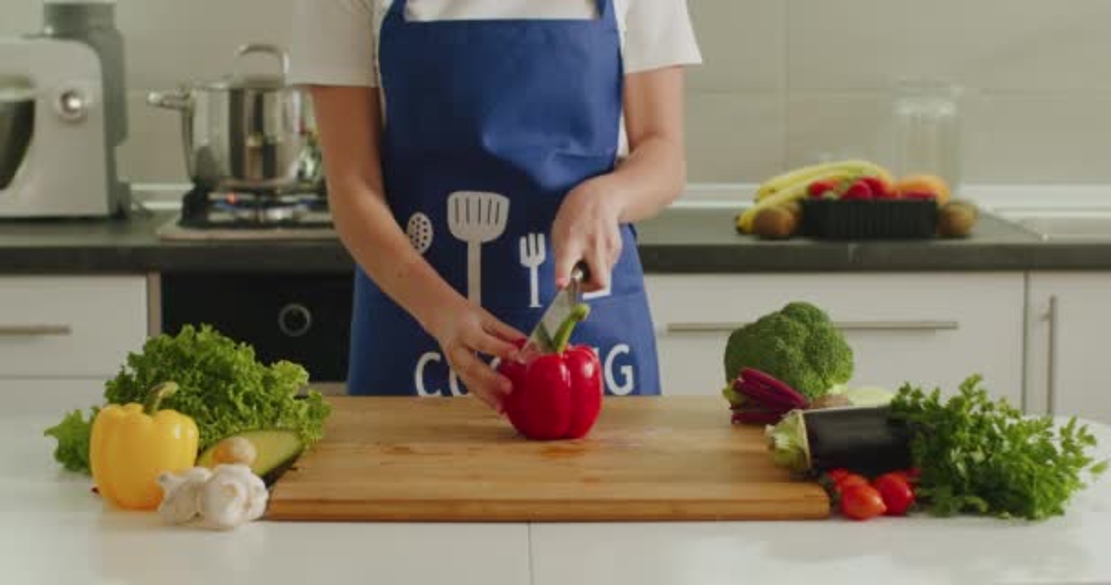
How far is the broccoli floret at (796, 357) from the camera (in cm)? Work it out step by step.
Edge pixels: (723, 353), (853, 353)
Real span ≈ 11.5 cm
Apparent span = 853 - 723 = 130 px
Focal length ≈ 2320 px
Distance from the camera = focal length × real span / apparent span = 2320 × 11.5 / 130 = 205.2 cm
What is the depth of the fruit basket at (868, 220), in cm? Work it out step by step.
Edge pixels: (799, 220), (938, 220)
Real span ≈ 17.7 cm
Apparent span = 938 - 799 = 139 px
Distance from the camera = focal length × real span / apparent span = 2320 × 17.7 / 139 = 295.4 cm
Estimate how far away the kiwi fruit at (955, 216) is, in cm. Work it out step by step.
Edge pixels: (938, 219), (978, 219)
Real span ≈ 5.2 cm
Apparent span = 978 - 938 = 40 px
Distance from the camera = focal length × real span / apparent span = 2320 × 5.2 / 40 = 301.6 cm
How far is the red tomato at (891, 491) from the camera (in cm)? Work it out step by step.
Edge pixels: (893, 471), (893, 516)
Real span ≈ 3.4 cm
Apparent span = 516 - 471 = 45 px
Distance from the camera = focal length × real span / apparent span = 2320 × 3.4 / 45 = 175.3 cm
